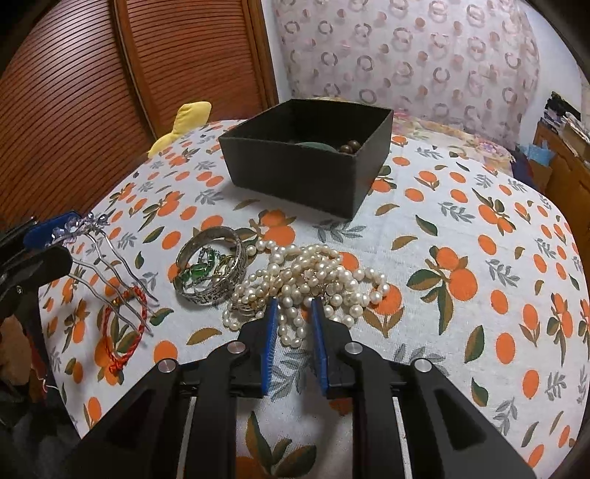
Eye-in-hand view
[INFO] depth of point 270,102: 118.9 cm
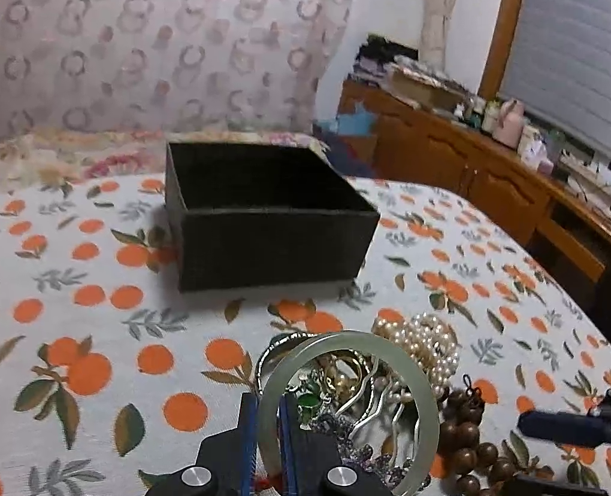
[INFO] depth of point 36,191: 29.1 cm
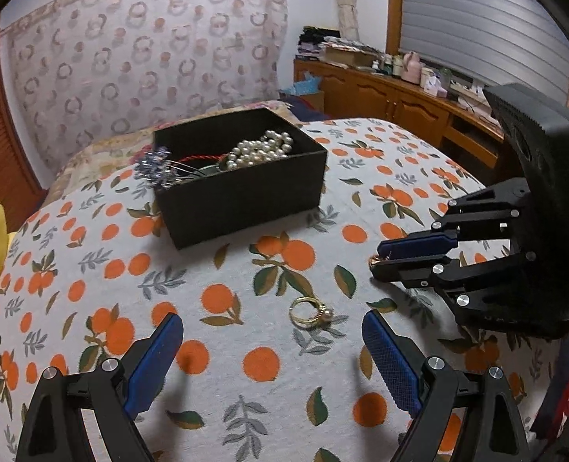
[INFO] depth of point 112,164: 86.0 cm
